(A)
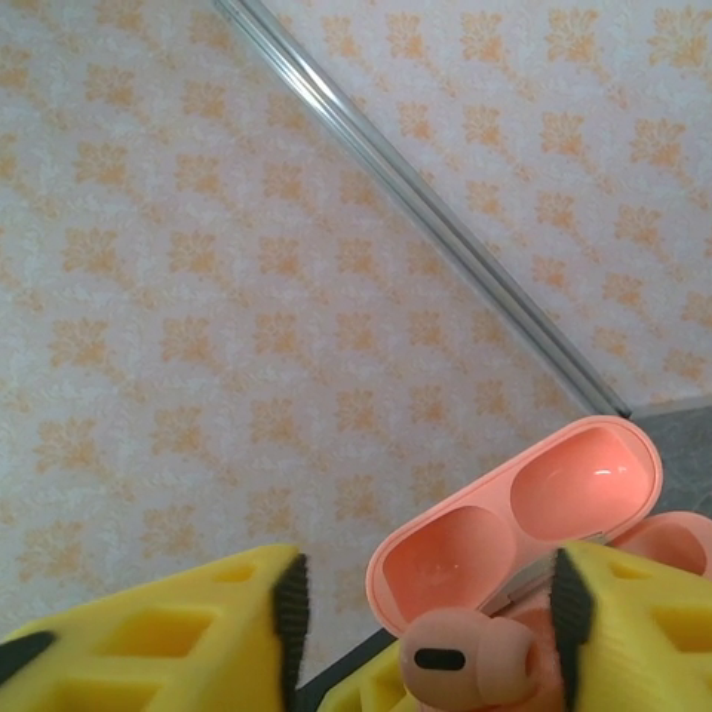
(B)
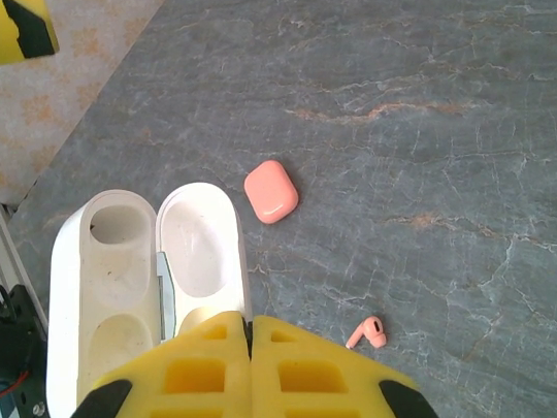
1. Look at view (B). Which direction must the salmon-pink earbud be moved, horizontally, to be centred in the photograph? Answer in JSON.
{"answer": "left"}
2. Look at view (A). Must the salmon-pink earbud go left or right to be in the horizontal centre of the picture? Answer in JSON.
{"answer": "left"}
